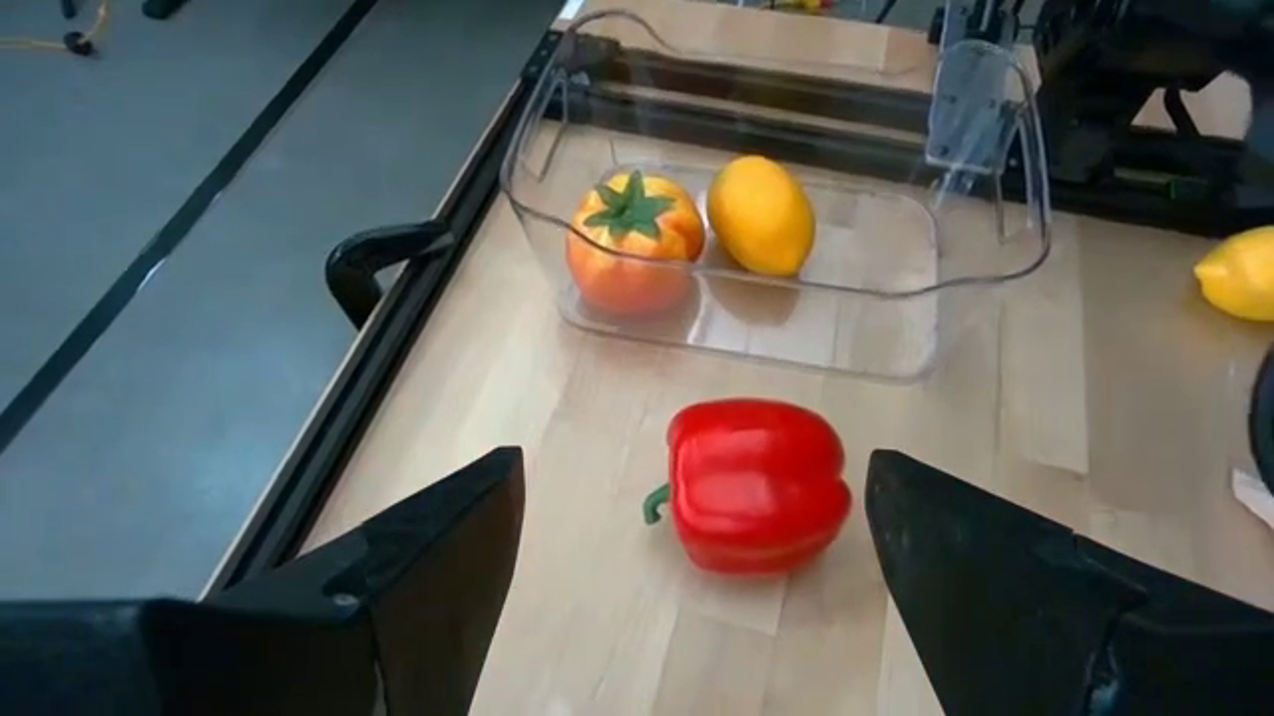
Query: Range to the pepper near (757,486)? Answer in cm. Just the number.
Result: 26.4
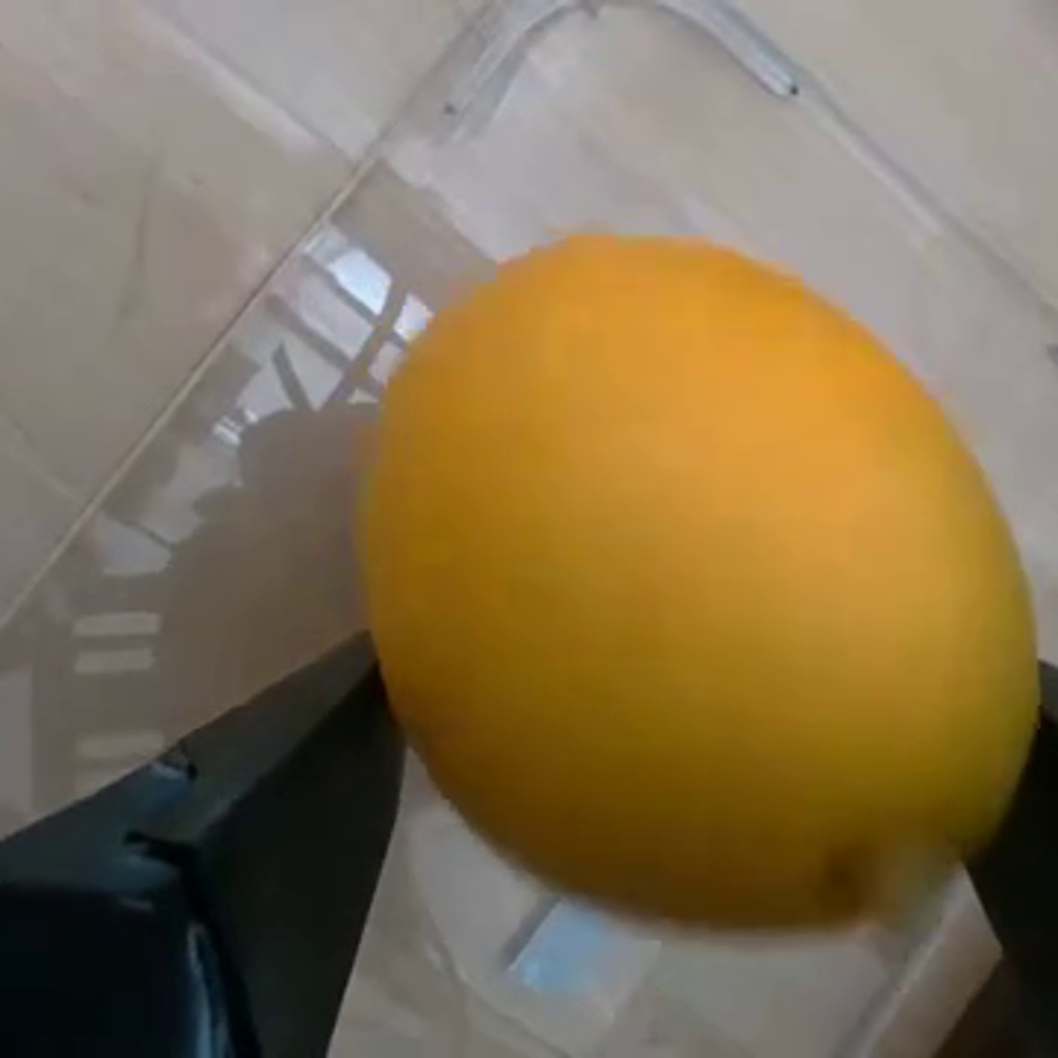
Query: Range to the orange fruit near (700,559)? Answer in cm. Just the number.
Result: 6.9
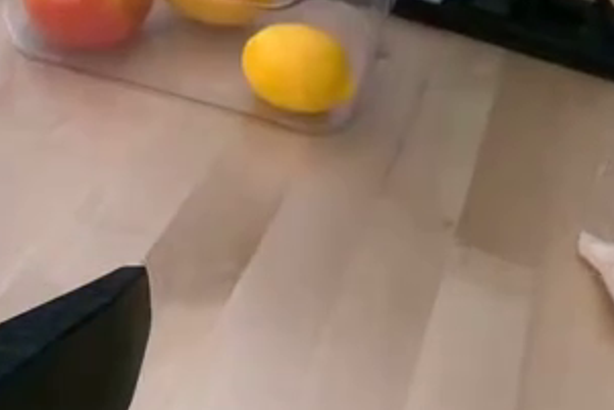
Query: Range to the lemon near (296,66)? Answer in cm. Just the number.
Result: 37.6
